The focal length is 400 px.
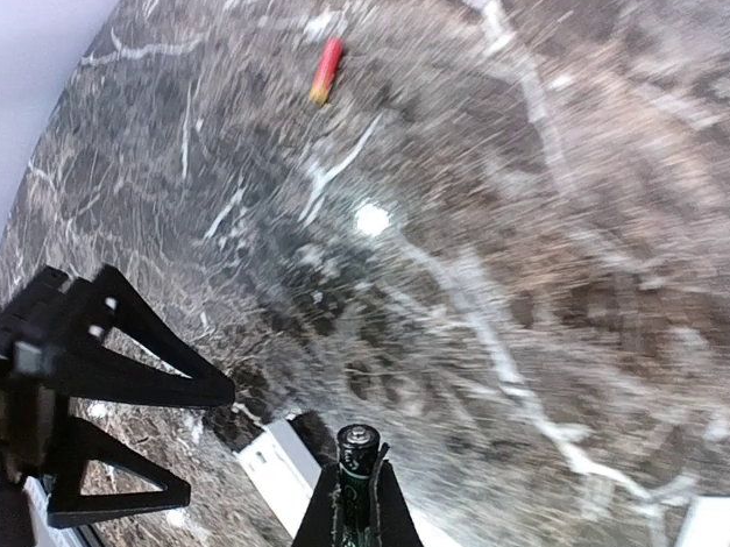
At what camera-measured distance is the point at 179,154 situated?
26.3 centimetres

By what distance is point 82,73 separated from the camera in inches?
14.94

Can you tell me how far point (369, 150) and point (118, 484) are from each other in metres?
0.316

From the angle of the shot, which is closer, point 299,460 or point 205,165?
point 299,460

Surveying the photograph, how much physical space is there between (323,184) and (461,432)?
5.68 inches

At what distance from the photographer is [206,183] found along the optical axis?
0.810 feet

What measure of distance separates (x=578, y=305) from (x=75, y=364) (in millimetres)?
194

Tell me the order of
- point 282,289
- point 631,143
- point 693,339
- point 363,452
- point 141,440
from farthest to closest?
point 141,440, point 282,289, point 631,143, point 693,339, point 363,452

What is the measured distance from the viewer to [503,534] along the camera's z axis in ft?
0.498

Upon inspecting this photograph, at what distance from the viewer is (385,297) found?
0.624 ft

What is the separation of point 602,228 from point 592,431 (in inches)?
3.52

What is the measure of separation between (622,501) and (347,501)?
14.1 cm

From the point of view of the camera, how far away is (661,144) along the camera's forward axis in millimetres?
148

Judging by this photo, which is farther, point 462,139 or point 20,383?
point 462,139

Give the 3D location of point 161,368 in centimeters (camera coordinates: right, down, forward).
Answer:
(-13.9, 6.5, 24.2)

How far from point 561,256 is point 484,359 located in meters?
0.057

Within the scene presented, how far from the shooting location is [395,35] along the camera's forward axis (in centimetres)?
20.9

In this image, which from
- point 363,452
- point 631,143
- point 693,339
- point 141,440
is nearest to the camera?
point 363,452

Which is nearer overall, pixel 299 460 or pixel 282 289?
pixel 299 460

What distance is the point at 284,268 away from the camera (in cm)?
21.4

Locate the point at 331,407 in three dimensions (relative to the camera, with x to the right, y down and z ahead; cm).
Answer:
(-1.7, 6.8, 19.3)

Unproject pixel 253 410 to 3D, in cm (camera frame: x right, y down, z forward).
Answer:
(-6.3, 7.7, 21.0)

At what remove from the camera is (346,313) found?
197 mm
